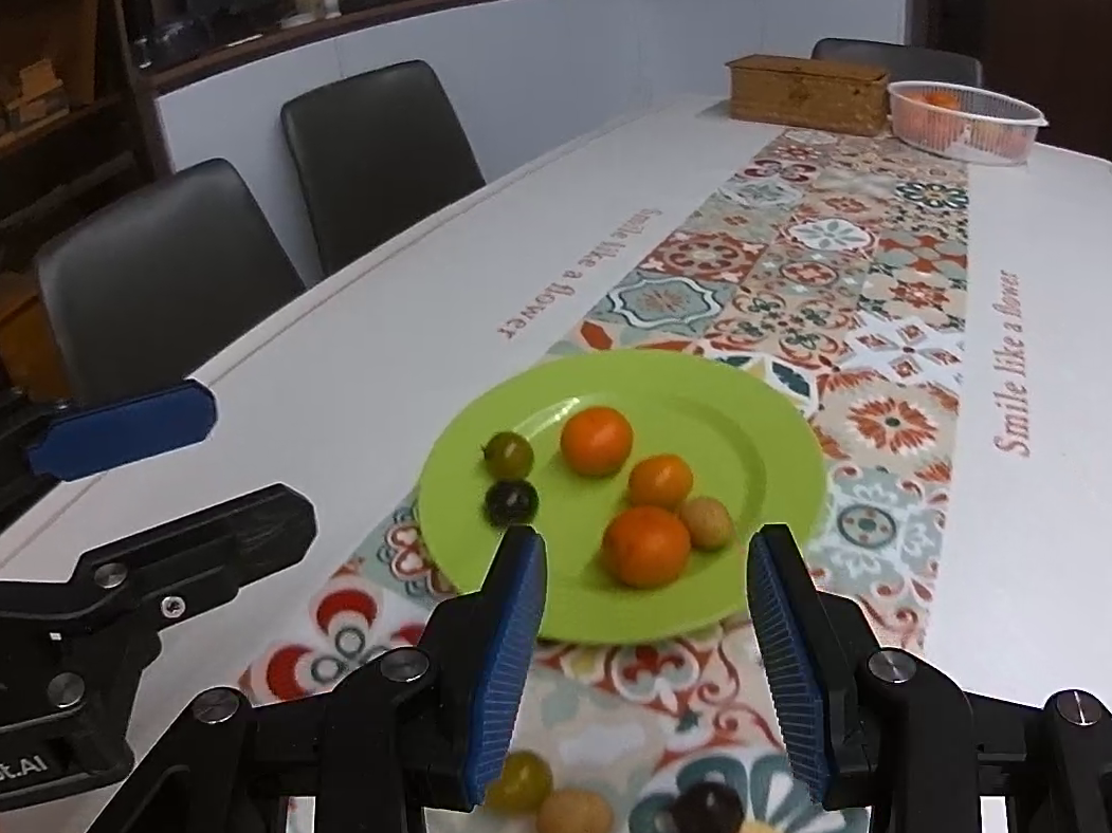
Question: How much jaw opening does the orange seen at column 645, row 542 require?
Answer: 4.0 cm

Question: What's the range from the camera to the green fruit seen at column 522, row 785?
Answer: 20.1 cm

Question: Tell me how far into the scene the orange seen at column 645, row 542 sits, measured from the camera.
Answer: 28.2 cm

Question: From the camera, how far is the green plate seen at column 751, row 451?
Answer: 36.1 cm

